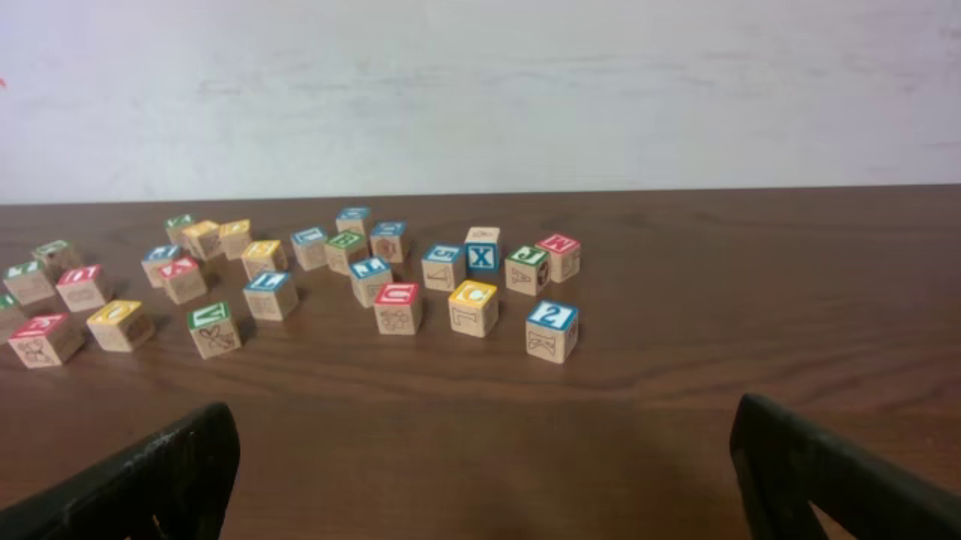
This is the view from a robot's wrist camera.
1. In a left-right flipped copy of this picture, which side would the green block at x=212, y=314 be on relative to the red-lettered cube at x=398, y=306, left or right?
Right.
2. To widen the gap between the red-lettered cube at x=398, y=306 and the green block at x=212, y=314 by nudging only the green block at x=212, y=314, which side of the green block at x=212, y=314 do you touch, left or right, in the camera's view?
Right.
